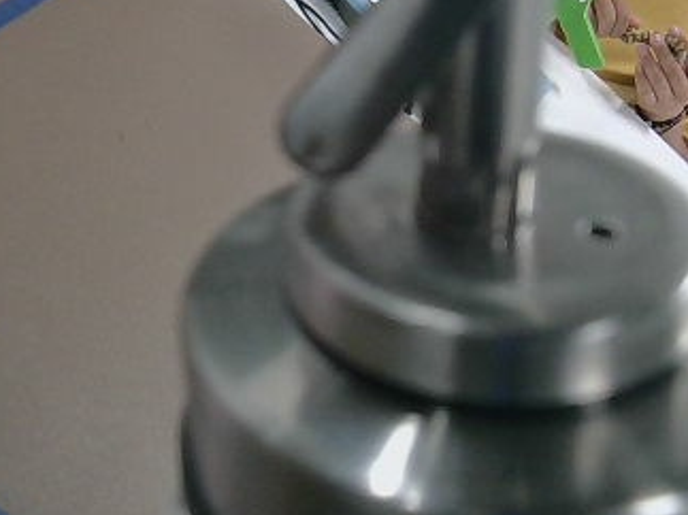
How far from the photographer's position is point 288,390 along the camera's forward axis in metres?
0.136

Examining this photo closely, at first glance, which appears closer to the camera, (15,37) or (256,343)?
(256,343)

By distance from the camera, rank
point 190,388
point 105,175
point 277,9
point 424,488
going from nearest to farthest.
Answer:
point 424,488, point 190,388, point 105,175, point 277,9

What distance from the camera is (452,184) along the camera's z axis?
0.140 m

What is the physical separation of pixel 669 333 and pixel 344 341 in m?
0.045

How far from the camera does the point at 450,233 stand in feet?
0.468

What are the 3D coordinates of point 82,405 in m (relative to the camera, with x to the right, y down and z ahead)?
(-0.094, 0.053, 0.354)

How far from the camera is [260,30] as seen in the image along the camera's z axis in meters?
0.627

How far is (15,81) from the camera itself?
467 millimetres

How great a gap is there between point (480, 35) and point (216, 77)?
0.449 m

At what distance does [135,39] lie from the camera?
0.546m

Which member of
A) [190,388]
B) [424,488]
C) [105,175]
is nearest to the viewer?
[424,488]

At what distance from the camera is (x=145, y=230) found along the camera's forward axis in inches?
17.27

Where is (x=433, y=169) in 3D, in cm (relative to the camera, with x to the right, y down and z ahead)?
(1.3, -1.3, 14.1)

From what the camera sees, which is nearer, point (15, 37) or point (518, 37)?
point (518, 37)

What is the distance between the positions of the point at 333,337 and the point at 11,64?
387 millimetres

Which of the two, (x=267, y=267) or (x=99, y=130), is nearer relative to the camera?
(x=267, y=267)

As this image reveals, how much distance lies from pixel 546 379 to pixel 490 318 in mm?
11

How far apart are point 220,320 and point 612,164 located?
0.068 meters

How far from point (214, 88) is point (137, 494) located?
0.277 metres

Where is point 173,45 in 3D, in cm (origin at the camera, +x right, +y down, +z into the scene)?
(-9.7, -12.1, 56.0)

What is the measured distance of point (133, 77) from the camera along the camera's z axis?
51.8 centimetres

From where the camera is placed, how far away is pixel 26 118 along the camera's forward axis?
45.2cm
